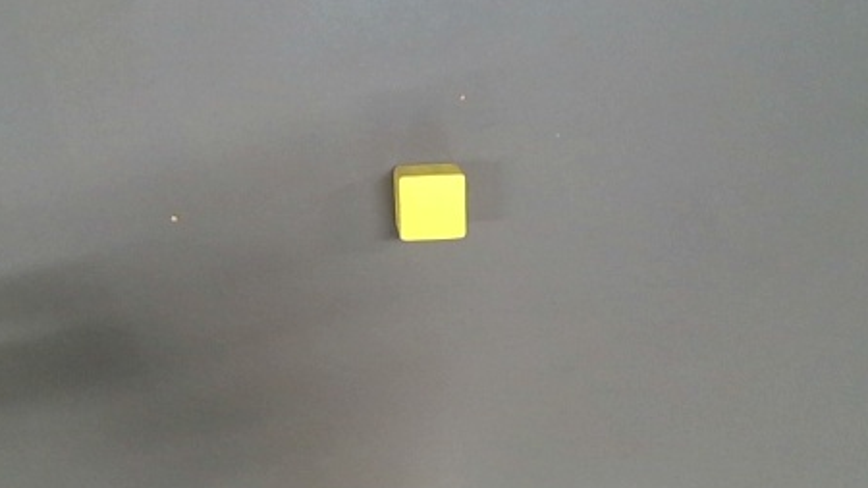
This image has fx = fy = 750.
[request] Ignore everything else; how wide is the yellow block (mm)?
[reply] 51 millimeters
